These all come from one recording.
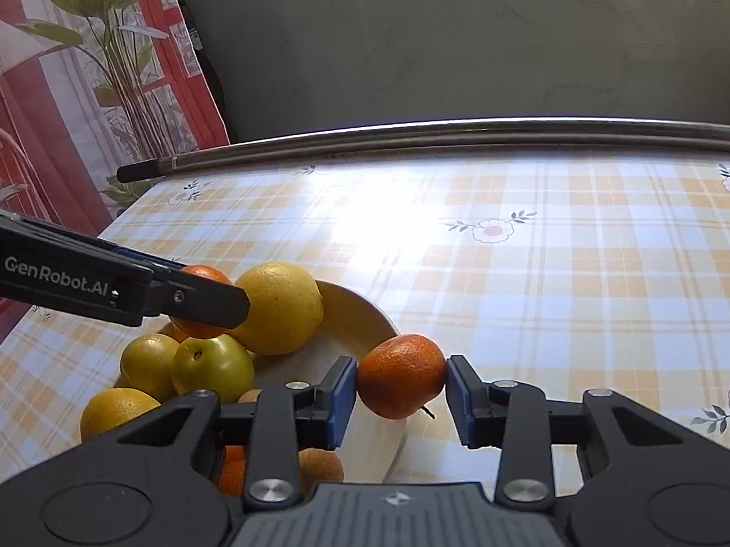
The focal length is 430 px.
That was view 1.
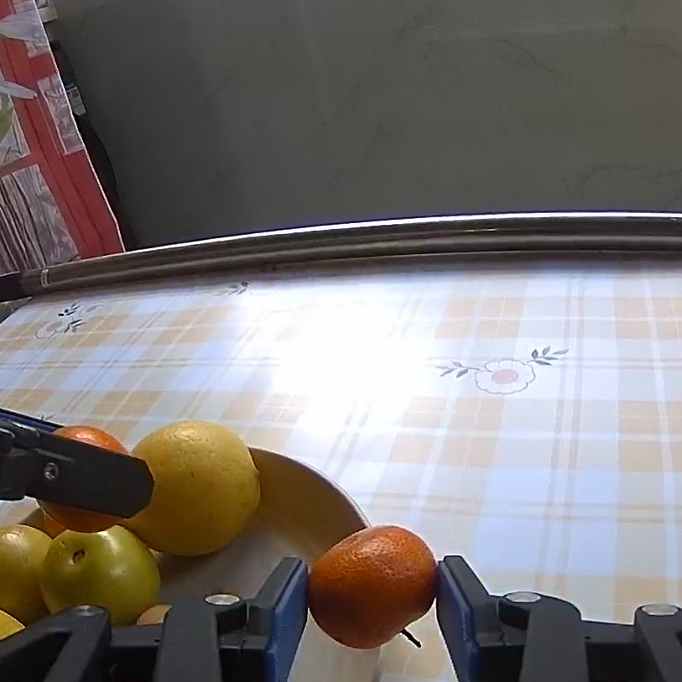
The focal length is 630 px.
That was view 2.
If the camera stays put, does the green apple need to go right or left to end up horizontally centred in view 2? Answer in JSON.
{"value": "right"}

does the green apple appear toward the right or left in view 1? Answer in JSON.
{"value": "left"}

